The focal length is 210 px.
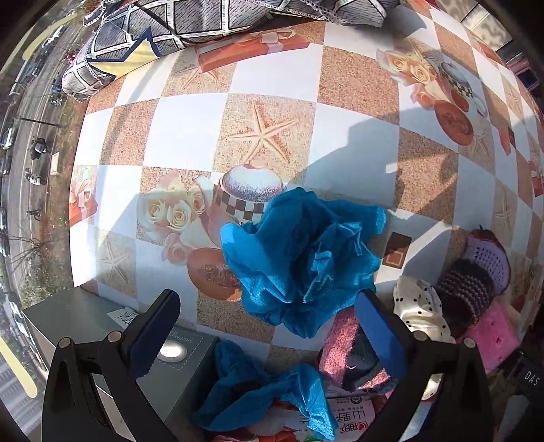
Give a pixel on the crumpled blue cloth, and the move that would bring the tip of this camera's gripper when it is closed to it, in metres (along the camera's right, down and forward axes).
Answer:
(303, 258), offset (0.023, -0.018, -0.001)

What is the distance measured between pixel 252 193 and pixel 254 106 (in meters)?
0.078

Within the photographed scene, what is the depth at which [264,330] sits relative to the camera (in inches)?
7.18

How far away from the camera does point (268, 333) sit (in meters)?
0.182

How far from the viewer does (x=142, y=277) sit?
0.193 metres

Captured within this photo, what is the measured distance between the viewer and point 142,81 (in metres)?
0.164

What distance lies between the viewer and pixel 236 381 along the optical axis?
0.155 m

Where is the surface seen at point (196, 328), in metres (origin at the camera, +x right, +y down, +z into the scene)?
(-0.074, 0.101, 0.194)

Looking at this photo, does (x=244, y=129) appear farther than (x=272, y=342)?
No

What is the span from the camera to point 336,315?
165 mm

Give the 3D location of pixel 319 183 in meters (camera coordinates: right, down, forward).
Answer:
(0.042, -0.039, 0.158)

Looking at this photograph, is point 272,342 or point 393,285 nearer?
point 393,285

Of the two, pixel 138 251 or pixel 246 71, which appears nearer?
pixel 246 71

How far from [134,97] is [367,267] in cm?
29.3

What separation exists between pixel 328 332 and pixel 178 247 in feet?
0.525

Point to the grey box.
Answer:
(102,326)

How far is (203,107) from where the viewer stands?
16.1 centimetres

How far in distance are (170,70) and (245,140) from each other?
0.134 meters

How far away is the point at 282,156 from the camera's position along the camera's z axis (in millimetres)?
159
